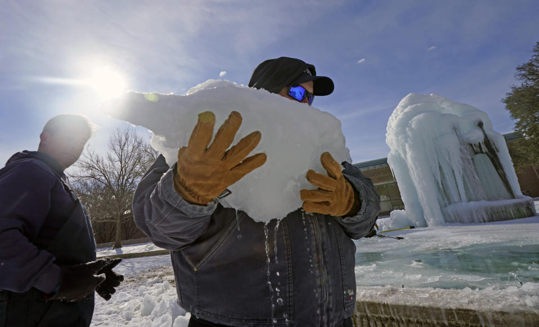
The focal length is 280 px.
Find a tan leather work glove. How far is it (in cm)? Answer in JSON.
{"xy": [214, 159], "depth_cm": 58.8}
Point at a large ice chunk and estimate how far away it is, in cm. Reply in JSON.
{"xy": [257, 113], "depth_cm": 68.7}
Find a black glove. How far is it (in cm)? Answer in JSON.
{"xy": [79, 281], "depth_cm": 92.5}
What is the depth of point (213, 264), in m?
0.730
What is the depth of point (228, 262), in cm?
73.3
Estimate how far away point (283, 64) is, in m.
0.996
